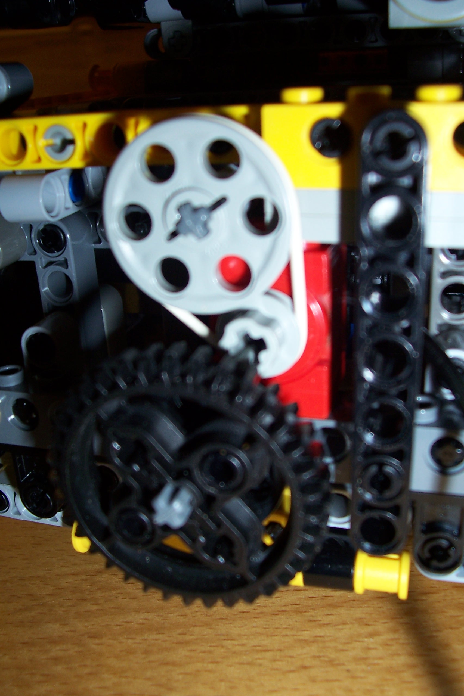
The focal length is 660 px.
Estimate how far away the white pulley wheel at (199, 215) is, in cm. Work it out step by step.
Edges: (199, 115), (199, 314)
True size ≈ 2.5 cm
Size in the image = 314 - 115 = 199 px
Distance from the camera = focal length · true size / size in the image = 660 · 2.5 / 199 = 8.3 cm
